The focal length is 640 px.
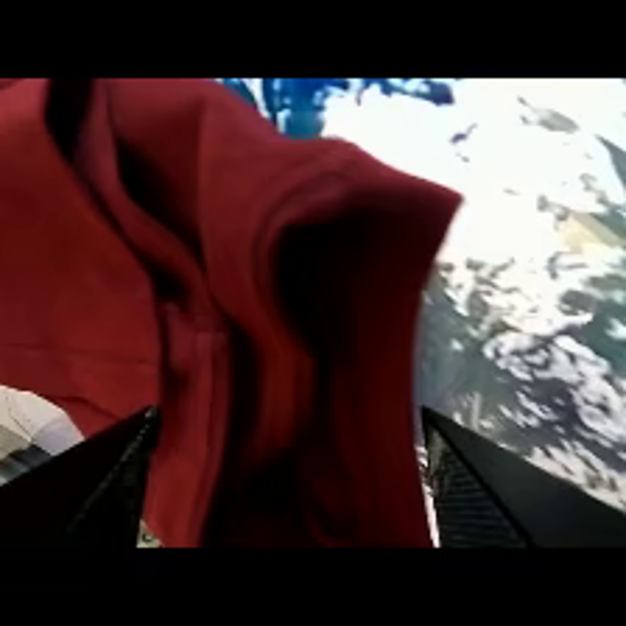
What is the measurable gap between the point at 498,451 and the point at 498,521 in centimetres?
1.9

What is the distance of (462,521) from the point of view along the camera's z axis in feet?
0.456

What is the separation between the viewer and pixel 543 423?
161mm

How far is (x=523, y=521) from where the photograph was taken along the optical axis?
4.37 inches

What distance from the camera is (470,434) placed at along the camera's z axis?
146 mm

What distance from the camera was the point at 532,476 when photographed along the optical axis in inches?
4.84

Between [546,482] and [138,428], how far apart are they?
0.087m

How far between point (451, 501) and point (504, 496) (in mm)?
28

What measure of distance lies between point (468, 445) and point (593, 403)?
3.6cm

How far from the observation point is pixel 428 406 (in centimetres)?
18.0

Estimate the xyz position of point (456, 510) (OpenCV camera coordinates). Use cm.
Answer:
(4.1, 3.6, 14.2)

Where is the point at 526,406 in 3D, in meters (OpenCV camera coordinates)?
(0.064, 0.015, 0.162)

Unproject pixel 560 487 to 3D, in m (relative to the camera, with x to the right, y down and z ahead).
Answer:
(0.053, 0.026, 0.119)

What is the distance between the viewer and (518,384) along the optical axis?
160 mm

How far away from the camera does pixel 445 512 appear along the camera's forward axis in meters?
0.149

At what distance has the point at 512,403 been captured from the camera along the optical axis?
0.537ft
